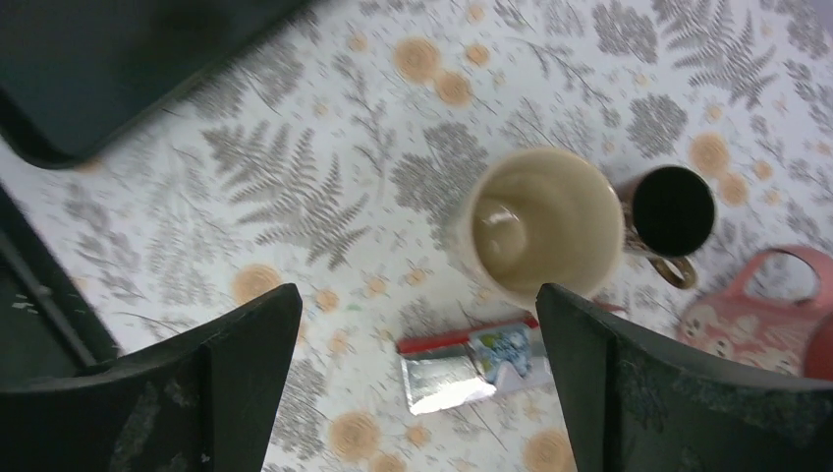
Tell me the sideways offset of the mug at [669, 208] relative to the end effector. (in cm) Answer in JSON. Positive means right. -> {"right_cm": 19.8}
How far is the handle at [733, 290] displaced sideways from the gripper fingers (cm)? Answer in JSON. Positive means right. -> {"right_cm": 26.6}
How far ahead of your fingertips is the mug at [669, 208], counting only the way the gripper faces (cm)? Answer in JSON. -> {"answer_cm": 15.2}
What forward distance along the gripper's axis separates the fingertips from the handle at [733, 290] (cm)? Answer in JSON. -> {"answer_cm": 11.5}
